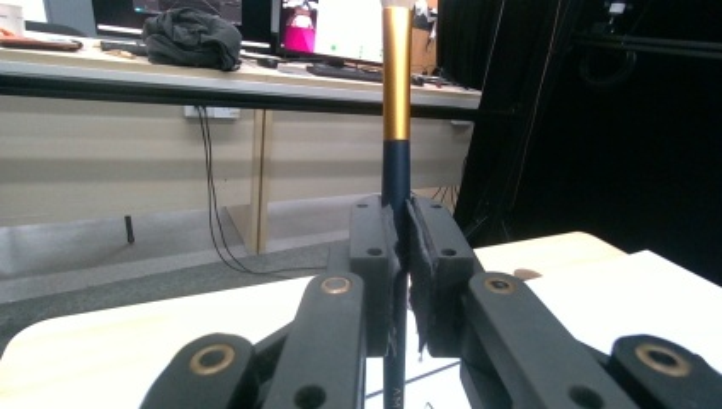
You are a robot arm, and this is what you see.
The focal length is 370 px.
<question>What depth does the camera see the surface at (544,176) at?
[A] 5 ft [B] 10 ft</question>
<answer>A</answer>
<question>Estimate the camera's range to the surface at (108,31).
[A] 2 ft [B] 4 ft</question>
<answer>B</answer>
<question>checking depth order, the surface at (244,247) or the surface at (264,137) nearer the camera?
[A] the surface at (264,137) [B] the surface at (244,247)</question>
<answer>A</answer>
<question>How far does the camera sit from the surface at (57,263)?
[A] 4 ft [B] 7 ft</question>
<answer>A</answer>
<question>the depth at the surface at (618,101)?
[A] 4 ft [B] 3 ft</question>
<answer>A</answer>
